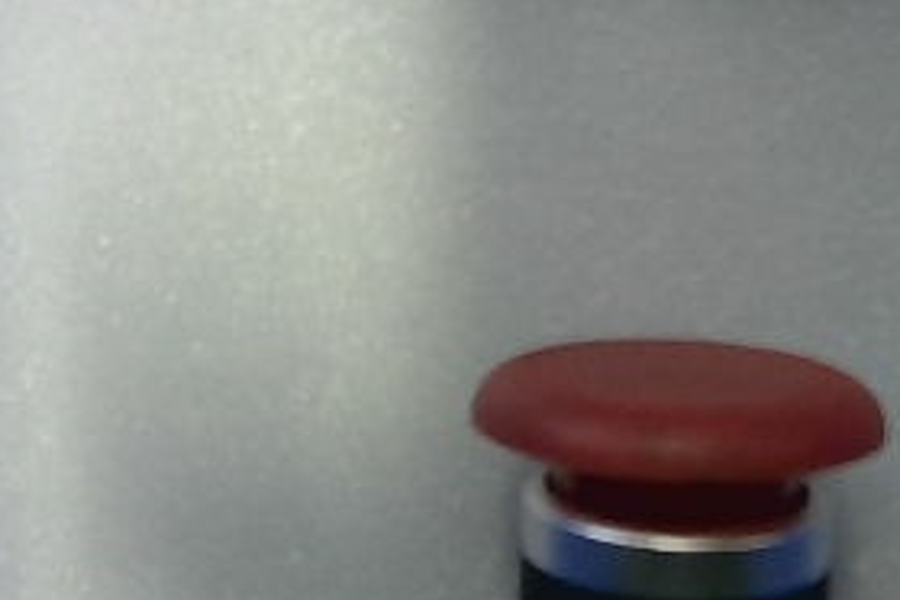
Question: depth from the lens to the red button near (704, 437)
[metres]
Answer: 0.139 m

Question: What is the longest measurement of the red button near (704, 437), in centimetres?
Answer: 4.0 cm

